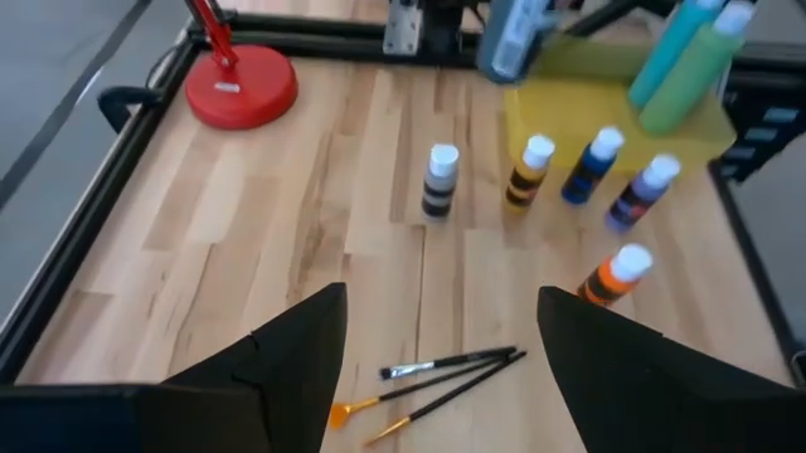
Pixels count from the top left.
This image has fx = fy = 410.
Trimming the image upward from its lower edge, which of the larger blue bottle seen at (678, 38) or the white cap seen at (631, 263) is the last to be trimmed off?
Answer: the larger blue bottle
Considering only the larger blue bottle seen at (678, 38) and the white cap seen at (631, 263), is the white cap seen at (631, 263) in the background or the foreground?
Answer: the foreground
